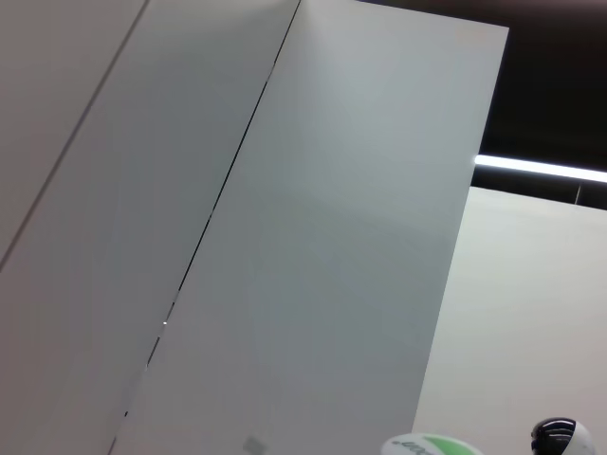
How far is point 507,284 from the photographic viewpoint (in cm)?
270.3

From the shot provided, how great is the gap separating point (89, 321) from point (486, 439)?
2.130 m

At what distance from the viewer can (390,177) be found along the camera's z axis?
3.064 ft

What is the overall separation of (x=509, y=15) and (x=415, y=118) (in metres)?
2.149

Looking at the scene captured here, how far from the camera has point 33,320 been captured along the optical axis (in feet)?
1.876

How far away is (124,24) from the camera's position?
0.591m

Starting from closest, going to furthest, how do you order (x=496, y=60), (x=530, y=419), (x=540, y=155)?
(x=496, y=60) < (x=530, y=419) < (x=540, y=155)

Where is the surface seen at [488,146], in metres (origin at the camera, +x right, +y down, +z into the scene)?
(1.180, -0.514, 3.578)

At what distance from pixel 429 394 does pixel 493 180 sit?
147.4cm

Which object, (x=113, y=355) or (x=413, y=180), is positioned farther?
(x=413, y=180)

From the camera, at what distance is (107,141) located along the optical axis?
0.612m

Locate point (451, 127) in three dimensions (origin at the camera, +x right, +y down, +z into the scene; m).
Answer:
(0.256, -0.169, 0.958)

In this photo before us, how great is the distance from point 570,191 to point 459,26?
262.1 centimetres

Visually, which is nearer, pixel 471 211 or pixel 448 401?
pixel 448 401

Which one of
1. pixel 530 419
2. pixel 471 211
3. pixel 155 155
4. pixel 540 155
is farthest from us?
pixel 540 155

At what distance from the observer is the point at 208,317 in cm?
86.9

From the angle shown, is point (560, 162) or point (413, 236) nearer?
point (413, 236)

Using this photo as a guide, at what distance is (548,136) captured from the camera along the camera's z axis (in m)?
3.349

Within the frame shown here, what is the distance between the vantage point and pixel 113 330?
0.722m

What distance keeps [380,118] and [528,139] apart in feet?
9.035

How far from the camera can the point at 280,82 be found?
102.8 centimetres

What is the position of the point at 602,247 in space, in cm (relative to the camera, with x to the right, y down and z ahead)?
(144.6, 8.6, 276.2)

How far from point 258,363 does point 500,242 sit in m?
2.245
